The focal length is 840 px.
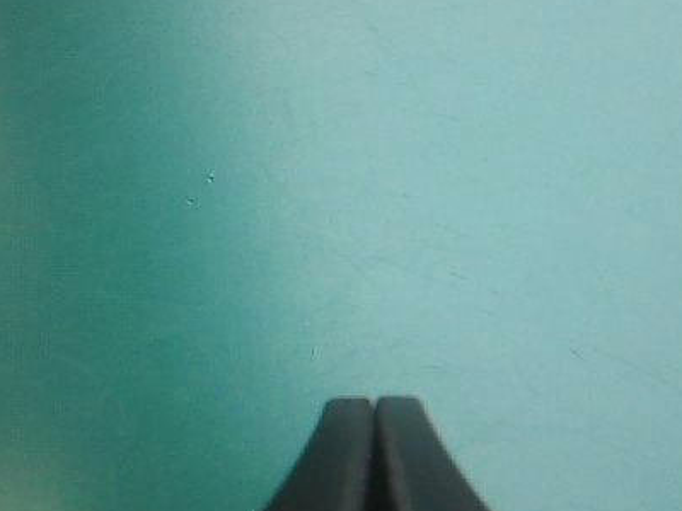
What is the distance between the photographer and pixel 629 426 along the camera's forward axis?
350mm

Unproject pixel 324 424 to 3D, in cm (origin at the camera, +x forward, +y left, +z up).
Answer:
(10.7, 0.2, -2.1)

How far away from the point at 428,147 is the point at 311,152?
54 millimetres

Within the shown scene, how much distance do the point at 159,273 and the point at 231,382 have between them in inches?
2.26

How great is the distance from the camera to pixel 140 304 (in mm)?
365

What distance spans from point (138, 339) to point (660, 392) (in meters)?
0.221

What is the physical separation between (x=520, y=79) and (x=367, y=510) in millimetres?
331

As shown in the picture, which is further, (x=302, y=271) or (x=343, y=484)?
(x=302, y=271)

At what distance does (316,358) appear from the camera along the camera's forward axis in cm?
35.8

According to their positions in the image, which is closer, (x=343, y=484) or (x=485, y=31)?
(x=343, y=484)

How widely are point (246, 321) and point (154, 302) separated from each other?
4.0cm

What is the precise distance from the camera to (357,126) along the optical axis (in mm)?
388

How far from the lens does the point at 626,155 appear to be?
1.257 feet

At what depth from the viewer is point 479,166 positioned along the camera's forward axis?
0.382m

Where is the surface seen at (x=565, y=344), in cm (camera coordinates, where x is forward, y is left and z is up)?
(35.9, -9.6, -3.8)

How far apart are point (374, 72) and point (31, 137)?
0.520ft

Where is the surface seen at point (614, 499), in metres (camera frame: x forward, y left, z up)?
(0.342, -0.111, -0.099)

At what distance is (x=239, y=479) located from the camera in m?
0.345

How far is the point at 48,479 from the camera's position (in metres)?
0.346

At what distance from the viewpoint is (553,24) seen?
40.1 cm
